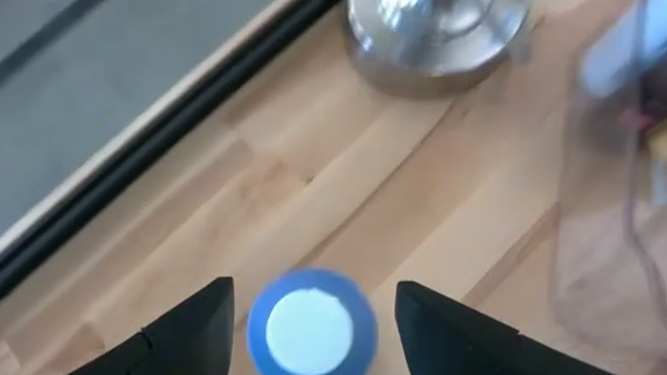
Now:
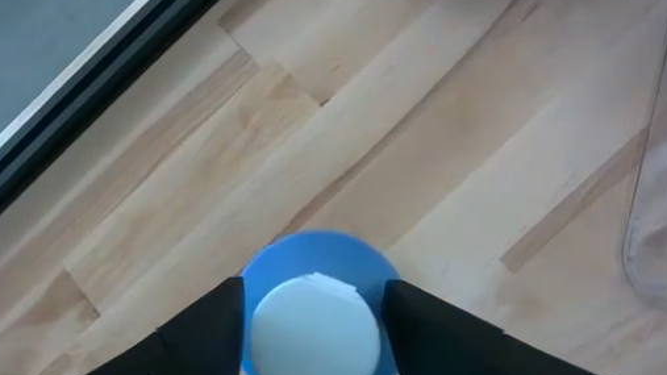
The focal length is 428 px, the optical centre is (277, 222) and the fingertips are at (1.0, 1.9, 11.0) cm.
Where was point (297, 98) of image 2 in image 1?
[288, 177]
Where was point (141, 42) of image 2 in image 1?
[162, 135]
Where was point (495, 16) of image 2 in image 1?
[439, 116]
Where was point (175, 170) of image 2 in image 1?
[186, 236]
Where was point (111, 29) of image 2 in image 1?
[136, 123]
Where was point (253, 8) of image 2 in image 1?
[252, 109]
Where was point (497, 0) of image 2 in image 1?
[439, 105]
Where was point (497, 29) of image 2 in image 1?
[442, 125]
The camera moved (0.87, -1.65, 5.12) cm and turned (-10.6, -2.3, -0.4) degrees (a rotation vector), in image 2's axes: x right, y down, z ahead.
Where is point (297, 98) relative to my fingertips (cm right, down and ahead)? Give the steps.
Same point in image 1: (288, 177)
Lens distortion: small, but there's too little parallax to triangulate reliably
Estimated depth ~ 25.7 cm
Right of the camera = (x - centre x) * depth / focal length = (297 - 277) * 25.7 / 428 = 1.2 cm
Down from the camera = (y - centre y) * depth / focal length = (98 - 222) * 25.7 / 428 = -7.4 cm
Offset = (right, down, depth) - fingertips = (1.2, -7.4, 25.7) - (1.0, 1.9, 11.0) = (0.2, -9.3, 14.7) cm
Is that point where the fingertips would close? no
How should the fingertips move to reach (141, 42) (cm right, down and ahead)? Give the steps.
Same point in image 1: (162, 135)
Lens distortion: small
With the camera's turn undone = (162, 135) rotated by (10.6, 2.3, 0.4) degrees = (175, 49)
Parallax in x = 175 - 141 = 34 px
Pixels from centre = 175 - 277 = -102 px
Depth = (focal length * move right - pixels from centre * move ahead) / parallax = (428 * 0.87 - (-102) * 5.12) / 34 = (372.36 - (-522.24)) / 34 = 894.6 / 34 = 26.3 cm
Right of the camera = (x - centre x) * depth / focal length = (141 - 277) * 26.3 / 428 = -8.4 cm
Down from the camera = (y - centre y) * depth / focal length = (42 - 222) * 26.3 / 428 = -11.1 cm
Offset = (right, down, depth) - fingertips = (-8.4, -11.1, 26.3) - (1.0, 1.9, 11.0) = (-9.4, -13.0, 15.3) cm
Is that point where the fingertips would close? no
